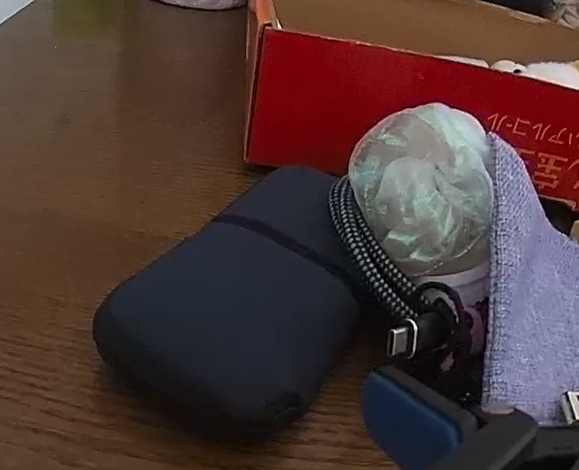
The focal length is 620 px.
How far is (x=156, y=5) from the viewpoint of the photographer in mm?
537

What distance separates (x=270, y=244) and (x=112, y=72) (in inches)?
9.31

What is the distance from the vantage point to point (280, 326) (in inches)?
7.47

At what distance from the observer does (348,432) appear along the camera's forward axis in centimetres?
19.4

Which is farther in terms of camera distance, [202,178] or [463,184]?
[202,178]

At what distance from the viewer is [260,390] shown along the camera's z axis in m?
0.171

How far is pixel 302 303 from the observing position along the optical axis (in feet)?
0.652

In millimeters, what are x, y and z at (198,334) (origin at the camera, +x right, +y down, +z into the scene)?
(-26, 29, 179)

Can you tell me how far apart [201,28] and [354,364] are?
368mm

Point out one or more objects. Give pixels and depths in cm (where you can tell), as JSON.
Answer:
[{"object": "pale green marbled ball", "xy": [422, 189], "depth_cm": 20.3}, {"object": "soft navy zip pouch", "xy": [241, 304], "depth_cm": 19.2}, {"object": "coiled braided black cable", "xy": [373, 263]}]

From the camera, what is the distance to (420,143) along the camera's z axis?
0.665 ft

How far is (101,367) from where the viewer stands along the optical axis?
194 millimetres

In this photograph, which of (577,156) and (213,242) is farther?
(577,156)

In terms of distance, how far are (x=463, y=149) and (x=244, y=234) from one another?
0.269ft

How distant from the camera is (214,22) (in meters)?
0.518

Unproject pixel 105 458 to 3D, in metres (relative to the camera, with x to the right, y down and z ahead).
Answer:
(-0.052, 0.066, 0.167)

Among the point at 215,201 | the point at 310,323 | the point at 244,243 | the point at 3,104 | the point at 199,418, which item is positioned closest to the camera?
the point at 199,418

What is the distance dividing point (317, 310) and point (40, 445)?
96mm
